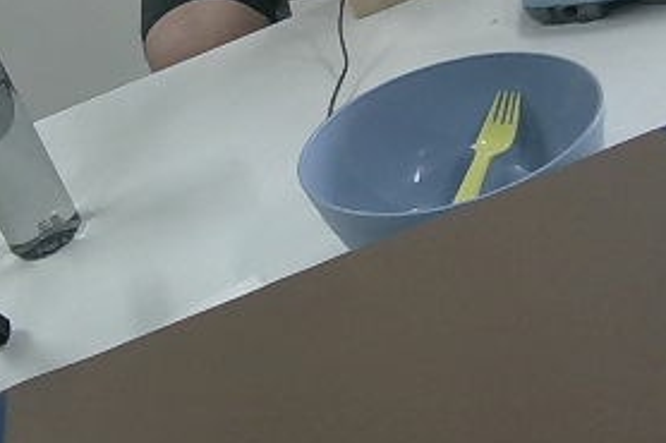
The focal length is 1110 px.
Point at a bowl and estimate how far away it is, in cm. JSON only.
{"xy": [382, 168], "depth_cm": 75.8}
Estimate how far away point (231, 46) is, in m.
1.24
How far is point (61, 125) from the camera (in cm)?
121.6
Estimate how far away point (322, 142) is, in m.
0.74
